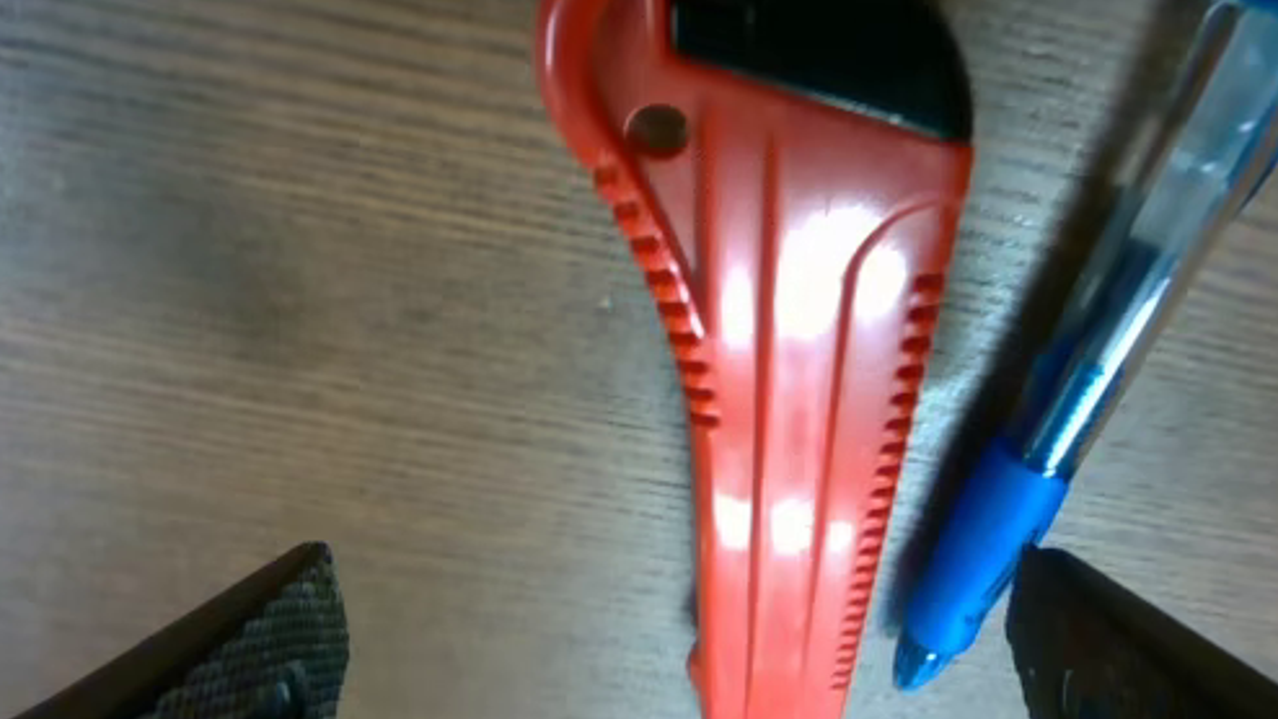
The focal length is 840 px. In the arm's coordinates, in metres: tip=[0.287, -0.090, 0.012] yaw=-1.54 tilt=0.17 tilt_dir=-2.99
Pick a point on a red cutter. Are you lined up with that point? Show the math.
Red cutter: at (756, 84)
Where the gripper would land: (680, 501)
Gap right in the image ≈ 0.007 m
Gap up in the image ≈ 0.057 m
Image right, in the arm's axes = (cos(yaw), sin(yaw)) = (cos(-1.54), sin(-1.54)) = (0.031, -1.000)
Image up, in the arm's axes = (-sin(yaw), cos(yaw)) = (1.000, 0.031)
Move = gap right × image right + gap up × image up = 0.007 × (0.031, -1.000) + 0.057 × (1.000, 0.031) = (0.057, -0.005) m
New position = tip + move = (0.287, -0.090) + (0.057, -0.005) = (0.344, -0.095) m
Length of the move = √(0.057² + (-0.005)²) = 0.057 m
Lined up (within 0.02 m)? 0.057 ≥ 0.02, so no
